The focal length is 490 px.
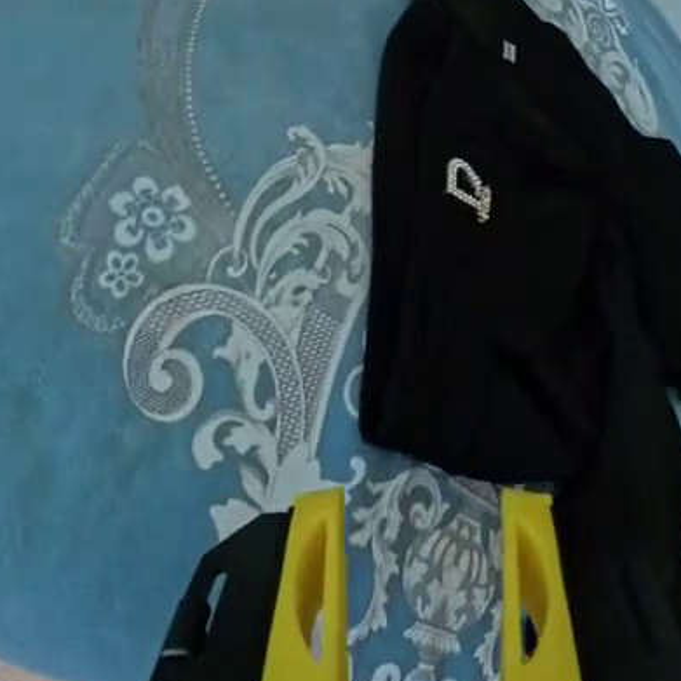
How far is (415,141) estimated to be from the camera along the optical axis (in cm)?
30.2

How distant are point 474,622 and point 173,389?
0.712 feet

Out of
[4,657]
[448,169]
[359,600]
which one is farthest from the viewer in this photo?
[448,169]

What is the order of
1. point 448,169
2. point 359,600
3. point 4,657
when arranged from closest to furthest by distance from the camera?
point 4,657 < point 359,600 < point 448,169

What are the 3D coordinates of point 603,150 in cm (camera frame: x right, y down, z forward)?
(20.6, -17.4, 37.4)

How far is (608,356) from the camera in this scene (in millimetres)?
307

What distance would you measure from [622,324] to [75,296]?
330mm

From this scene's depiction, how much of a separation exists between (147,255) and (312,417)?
0.110m

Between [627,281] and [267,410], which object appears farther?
[627,281]

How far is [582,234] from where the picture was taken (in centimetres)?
32.8

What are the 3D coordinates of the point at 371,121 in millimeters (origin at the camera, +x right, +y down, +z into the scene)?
(15, -138, 302)

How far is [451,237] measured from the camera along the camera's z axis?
0.292 m

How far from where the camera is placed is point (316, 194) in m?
0.273

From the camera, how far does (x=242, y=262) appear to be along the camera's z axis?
24.6cm

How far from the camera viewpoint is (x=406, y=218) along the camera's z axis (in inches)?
11.19

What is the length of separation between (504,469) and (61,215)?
0.266m

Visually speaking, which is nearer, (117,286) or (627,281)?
(117,286)

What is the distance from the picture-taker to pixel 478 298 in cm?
28.7

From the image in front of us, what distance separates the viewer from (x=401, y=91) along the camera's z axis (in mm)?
309

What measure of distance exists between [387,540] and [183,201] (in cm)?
20.0

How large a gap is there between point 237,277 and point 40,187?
0.345ft

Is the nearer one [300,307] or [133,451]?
[133,451]

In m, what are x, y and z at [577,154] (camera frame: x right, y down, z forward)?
(0.171, -0.155, 0.350)
